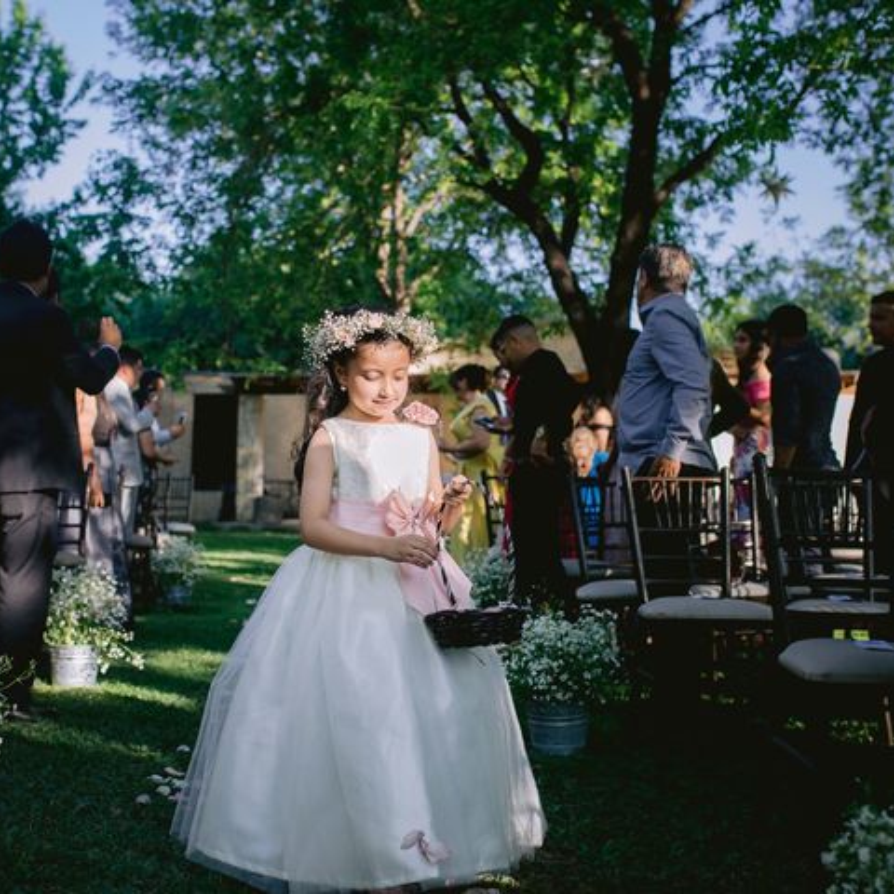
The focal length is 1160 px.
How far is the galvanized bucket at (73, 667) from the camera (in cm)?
667.6
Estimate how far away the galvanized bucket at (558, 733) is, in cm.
516.8
